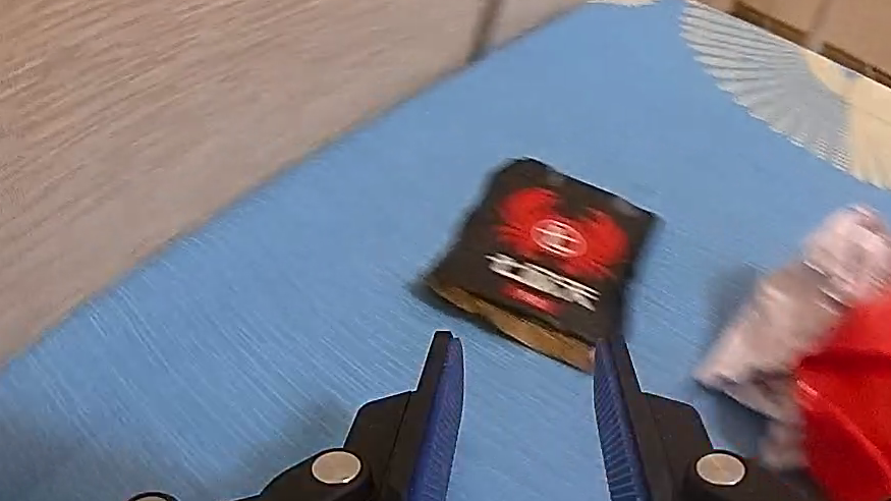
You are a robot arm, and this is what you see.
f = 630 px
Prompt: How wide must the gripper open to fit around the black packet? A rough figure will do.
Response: 64 mm or so.

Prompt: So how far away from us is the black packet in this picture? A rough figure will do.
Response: Maybe 226 mm.

